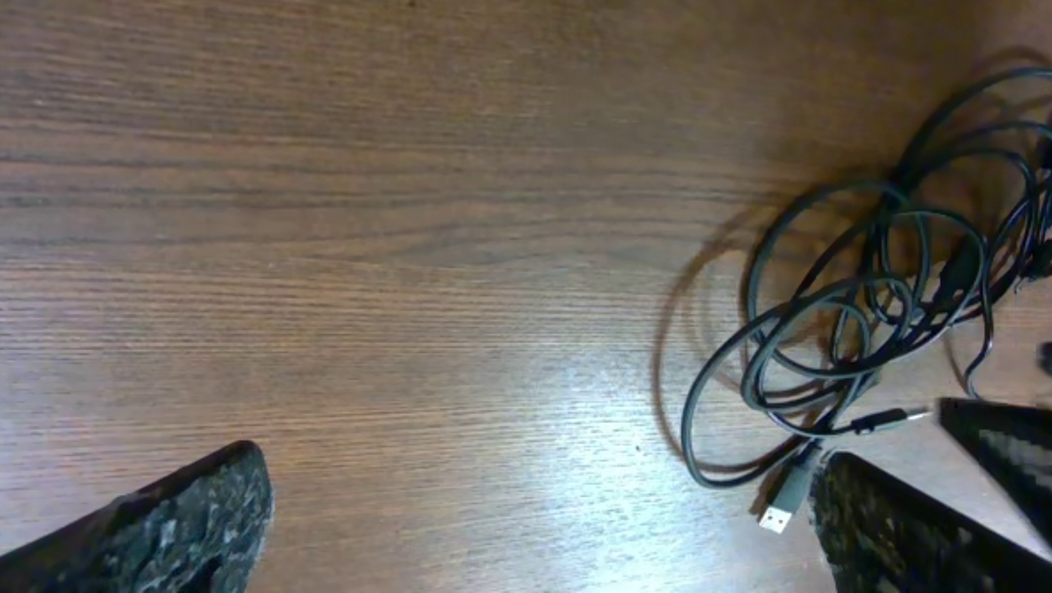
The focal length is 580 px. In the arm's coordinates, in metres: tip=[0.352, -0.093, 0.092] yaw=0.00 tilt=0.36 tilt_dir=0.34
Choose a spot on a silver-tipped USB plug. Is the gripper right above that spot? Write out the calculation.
Silver-tipped USB plug: at (779, 513)
Spot straight below the gripper: (446, 276)
Error right in the picture ≈ 0.161 m
Error up in the picture ≈ -0.148 m
Picture right, in the arm's axes = (cos(yaw), sin(yaw)) = (cos(0.00), sin(0.00)) = (1.000, 0.000)
Picture up, in the arm's axes = (-sin(yaw), cos(yaw)) = (0.000, 1.000)
Move = error right × picture right + error up × picture up = 0.161 × (1.000, 0.000) + (-0.148) × (0.000, 1.000) = (0.161, -0.148) m
Target = tip + move = (0.352, -0.093) + (0.161, -0.148) = (0.513, -0.241) m
Length of the move = √(0.161² + (-0.148)²) = 0.219 m
Lined up (within 0.02 m)? 0.219 ≥ 0.02, so no
